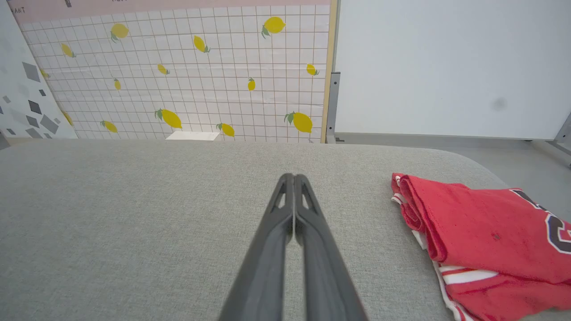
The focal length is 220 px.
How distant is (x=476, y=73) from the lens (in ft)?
2.949

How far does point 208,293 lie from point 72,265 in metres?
0.153

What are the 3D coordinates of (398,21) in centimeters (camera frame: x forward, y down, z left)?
(83.5, -53.6, -42.7)

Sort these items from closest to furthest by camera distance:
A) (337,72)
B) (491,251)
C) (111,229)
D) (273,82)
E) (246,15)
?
(491,251) < (111,229) < (246,15) < (273,82) < (337,72)

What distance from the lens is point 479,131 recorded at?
103.1 centimetres

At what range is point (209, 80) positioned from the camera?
2.823ft

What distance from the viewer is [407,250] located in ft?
0.759

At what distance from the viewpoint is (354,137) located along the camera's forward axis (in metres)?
1.119

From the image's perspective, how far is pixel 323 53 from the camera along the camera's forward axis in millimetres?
766

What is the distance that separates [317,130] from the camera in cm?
92.4

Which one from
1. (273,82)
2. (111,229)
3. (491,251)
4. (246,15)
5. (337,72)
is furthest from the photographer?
(337,72)

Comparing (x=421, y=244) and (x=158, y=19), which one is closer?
(x=421, y=244)

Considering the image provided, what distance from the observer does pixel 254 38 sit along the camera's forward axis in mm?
765

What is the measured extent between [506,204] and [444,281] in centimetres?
12.8

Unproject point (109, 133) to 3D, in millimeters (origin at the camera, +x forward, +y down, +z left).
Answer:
(1035, -127, 849)

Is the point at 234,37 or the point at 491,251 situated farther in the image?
the point at 234,37

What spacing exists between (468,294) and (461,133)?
113.1cm

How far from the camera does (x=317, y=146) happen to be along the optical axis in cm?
43.6

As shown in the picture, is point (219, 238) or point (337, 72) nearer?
point (219, 238)

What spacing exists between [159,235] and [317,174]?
0.739 ft

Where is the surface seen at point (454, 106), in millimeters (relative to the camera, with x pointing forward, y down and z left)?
(982, -244, -756)

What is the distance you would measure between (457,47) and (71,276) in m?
1.242

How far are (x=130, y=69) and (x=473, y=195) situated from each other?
1.115 m
